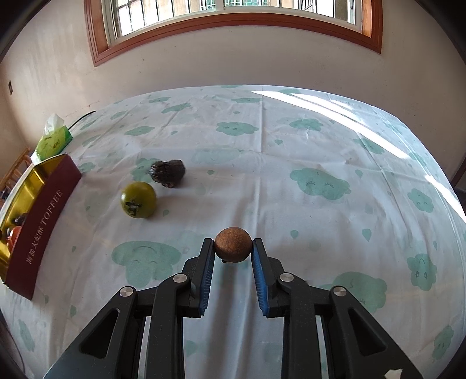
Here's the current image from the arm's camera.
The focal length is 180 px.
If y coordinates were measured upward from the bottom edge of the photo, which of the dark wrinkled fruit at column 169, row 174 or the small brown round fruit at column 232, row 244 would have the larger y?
The dark wrinkled fruit

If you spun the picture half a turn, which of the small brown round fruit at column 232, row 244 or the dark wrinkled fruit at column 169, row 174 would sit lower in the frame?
The dark wrinkled fruit

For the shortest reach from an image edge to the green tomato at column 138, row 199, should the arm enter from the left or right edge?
Left

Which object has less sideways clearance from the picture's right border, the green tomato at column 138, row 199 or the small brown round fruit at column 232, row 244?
The small brown round fruit

